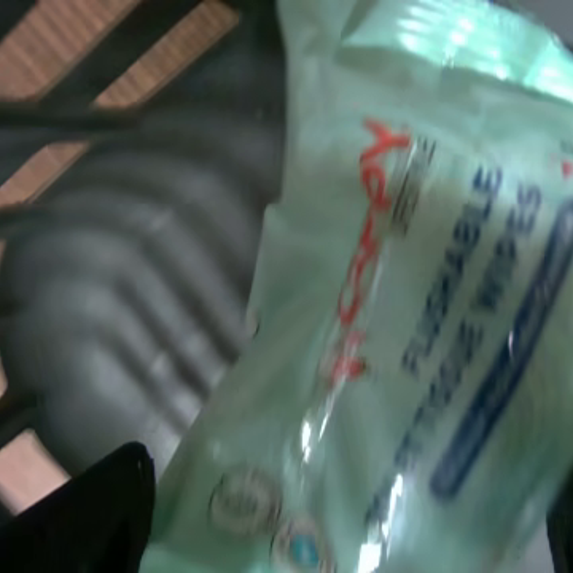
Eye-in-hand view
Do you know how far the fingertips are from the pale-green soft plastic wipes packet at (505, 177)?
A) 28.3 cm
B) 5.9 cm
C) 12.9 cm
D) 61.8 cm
B)
